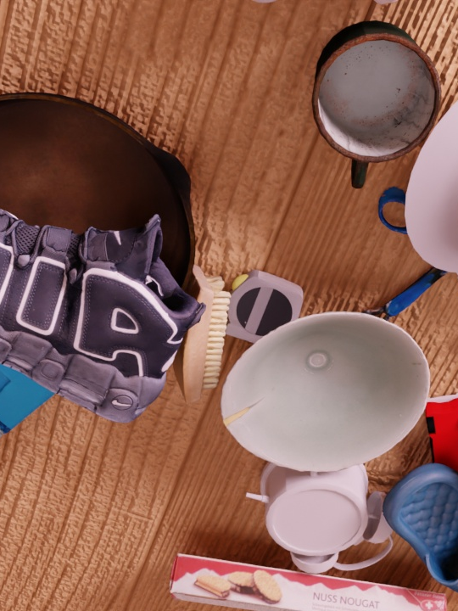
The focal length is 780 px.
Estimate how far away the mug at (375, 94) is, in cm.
55.5
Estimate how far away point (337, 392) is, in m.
0.636
